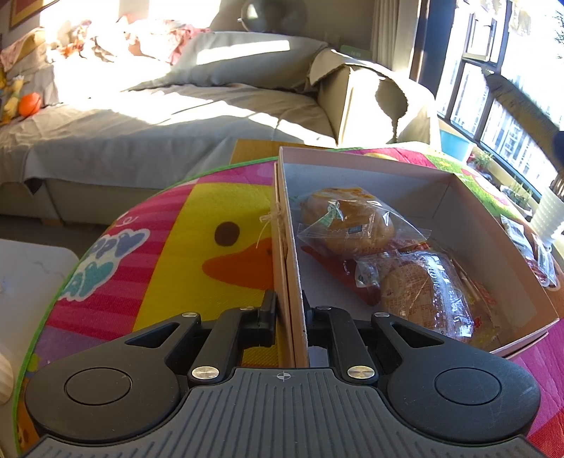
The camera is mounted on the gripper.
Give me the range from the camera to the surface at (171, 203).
Maybe 10.3 inches.
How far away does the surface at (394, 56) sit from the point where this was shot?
Maybe 32.8 inches.
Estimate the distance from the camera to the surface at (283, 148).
About 8.5 inches.
